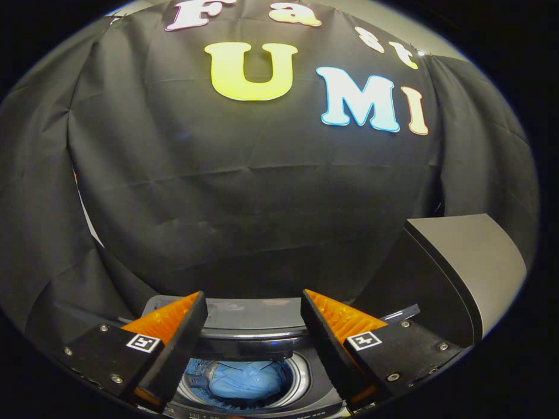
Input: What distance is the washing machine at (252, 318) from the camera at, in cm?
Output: 29.8 centimetres
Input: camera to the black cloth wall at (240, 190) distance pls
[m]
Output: 0.636 metres
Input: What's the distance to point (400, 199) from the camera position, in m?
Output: 0.828 metres
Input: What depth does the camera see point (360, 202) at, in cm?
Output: 77.5 centimetres
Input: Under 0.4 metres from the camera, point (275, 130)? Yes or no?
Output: No
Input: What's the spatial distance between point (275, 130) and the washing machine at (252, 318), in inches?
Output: 23.8 inches
